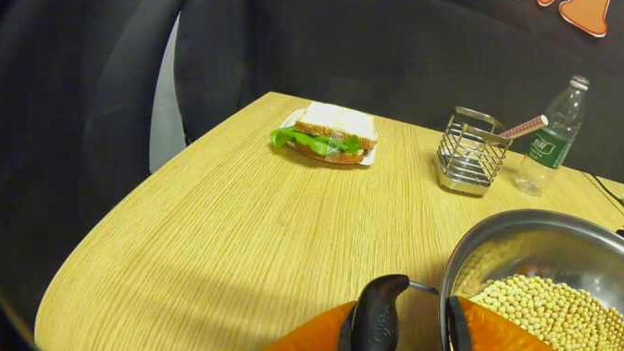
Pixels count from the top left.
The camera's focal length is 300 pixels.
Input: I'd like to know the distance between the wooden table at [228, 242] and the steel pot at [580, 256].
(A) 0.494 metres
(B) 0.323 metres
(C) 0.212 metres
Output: (B)
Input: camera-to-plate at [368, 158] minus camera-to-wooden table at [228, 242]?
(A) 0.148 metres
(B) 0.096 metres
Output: (A)
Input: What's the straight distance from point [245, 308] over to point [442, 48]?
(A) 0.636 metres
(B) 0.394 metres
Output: (A)
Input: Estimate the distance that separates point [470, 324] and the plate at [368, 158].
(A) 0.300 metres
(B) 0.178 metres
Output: (A)
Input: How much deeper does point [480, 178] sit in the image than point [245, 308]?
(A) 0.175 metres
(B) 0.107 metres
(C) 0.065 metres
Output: (A)
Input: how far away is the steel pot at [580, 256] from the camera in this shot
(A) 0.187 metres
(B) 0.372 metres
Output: (A)
